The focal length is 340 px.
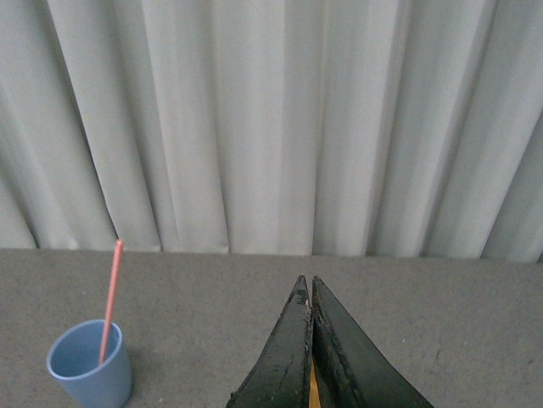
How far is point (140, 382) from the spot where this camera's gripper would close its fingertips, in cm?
46.2

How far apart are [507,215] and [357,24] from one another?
0.480 m

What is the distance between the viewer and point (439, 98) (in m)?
0.540

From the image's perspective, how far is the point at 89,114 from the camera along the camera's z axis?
52.3cm

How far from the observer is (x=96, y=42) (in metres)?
0.481

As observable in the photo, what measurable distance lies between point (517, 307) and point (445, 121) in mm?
338

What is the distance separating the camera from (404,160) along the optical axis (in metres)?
0.621

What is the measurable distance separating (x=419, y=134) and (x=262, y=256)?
37.1 centimetres

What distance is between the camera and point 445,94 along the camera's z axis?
53.2 centimetres

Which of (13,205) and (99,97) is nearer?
(99,97)

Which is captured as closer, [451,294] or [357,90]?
[357,90]

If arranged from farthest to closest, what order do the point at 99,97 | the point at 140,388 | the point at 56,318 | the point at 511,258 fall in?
the point at 511,258
the point at 56,318
the point at 99,97
the point at 140,388

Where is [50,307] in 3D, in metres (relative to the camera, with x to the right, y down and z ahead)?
(-0.382, 0.171, 0.577)

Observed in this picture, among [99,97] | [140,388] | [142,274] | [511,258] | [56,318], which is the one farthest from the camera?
[511,258]

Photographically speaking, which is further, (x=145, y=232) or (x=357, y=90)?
(x=145, y=232)

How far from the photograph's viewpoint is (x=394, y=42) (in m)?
0.482

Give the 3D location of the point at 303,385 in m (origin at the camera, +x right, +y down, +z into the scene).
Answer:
(0.006, 0.032, 0.061)

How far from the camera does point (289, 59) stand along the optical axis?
48.7cm

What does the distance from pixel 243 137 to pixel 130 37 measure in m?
0.227

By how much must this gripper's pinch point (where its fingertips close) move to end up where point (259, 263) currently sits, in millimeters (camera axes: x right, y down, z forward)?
(-33, 86, 570)

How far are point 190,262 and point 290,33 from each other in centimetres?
44.6

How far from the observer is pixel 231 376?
46.9cm

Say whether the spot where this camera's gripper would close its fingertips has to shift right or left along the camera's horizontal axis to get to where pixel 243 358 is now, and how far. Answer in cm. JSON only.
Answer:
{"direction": "left", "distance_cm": 4.9}

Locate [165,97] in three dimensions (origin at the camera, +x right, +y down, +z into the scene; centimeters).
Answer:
(-16.3, -16.8, 51.1)

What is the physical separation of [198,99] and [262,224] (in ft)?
0.864

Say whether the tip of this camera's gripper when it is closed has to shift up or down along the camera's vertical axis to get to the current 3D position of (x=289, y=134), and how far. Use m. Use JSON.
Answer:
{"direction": "up", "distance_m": 0.142}

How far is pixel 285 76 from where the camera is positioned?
498 millimetres
